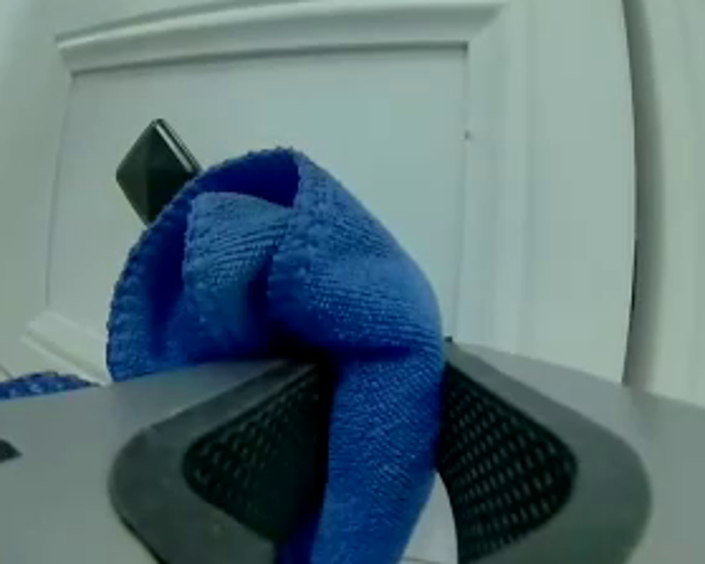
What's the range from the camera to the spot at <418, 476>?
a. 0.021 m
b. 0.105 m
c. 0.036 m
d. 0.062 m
b
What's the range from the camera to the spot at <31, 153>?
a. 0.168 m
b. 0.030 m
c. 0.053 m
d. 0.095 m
a
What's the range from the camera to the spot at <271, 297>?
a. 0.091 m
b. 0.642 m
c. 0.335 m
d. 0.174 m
a
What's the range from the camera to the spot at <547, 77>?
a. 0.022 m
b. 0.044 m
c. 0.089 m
c
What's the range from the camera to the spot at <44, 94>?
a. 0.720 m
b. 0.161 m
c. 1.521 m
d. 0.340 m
b
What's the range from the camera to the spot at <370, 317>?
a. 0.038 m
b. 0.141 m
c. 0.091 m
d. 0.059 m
c
